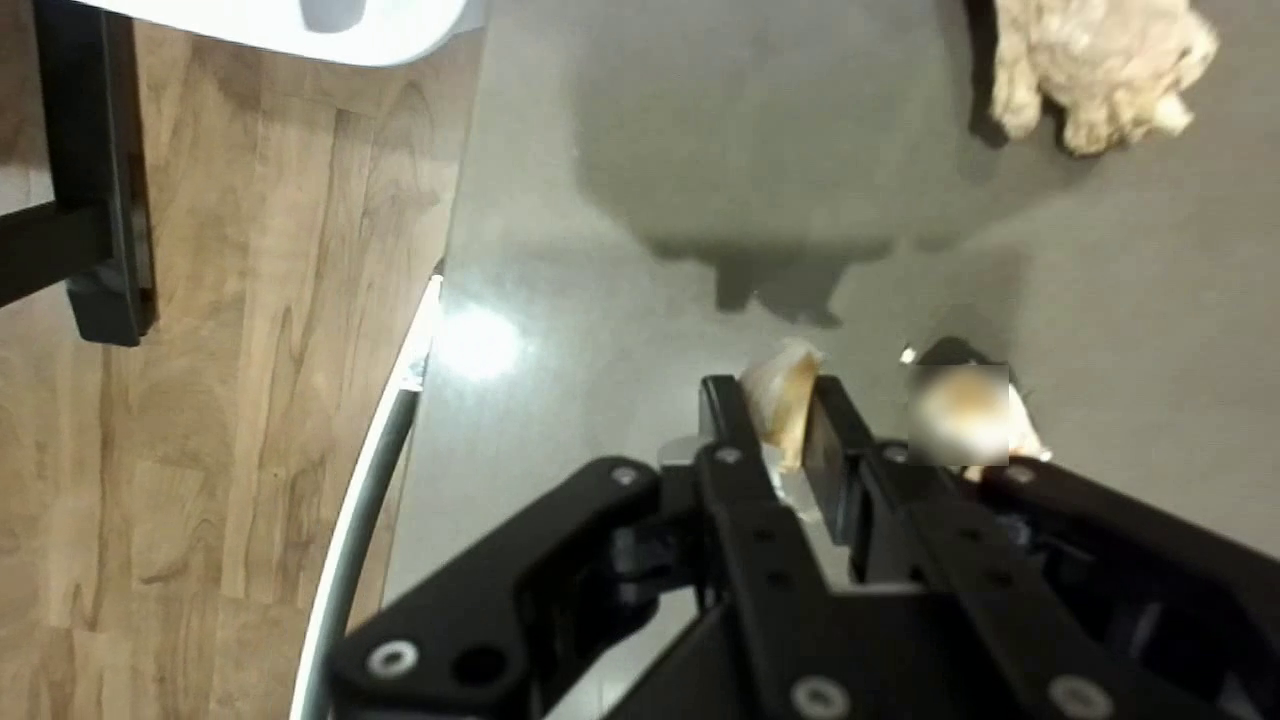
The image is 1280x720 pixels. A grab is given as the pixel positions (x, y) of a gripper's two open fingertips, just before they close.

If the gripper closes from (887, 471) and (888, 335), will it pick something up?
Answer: No

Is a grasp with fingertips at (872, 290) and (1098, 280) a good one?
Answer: No

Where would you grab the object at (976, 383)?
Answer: [[960, 462], [969, 325]]

